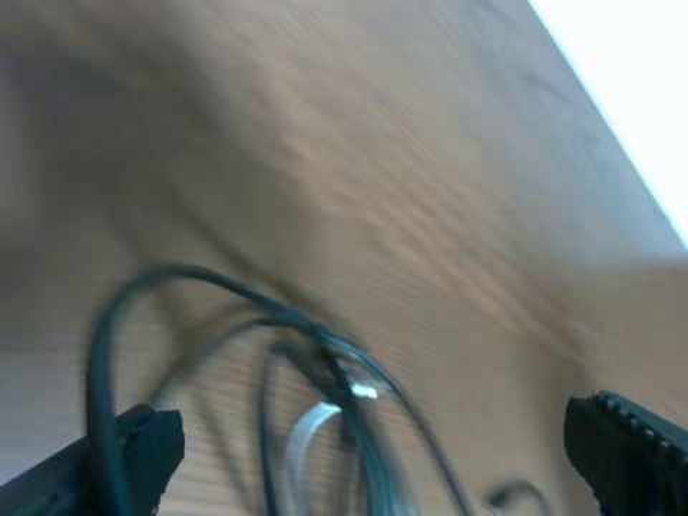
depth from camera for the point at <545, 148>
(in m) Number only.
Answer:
0.459
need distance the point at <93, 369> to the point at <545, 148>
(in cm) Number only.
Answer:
43.7
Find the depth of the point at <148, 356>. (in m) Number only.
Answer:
0.189
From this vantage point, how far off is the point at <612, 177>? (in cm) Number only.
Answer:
59.5
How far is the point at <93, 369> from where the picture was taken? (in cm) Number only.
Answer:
17.6
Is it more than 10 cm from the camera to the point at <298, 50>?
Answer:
Yep.
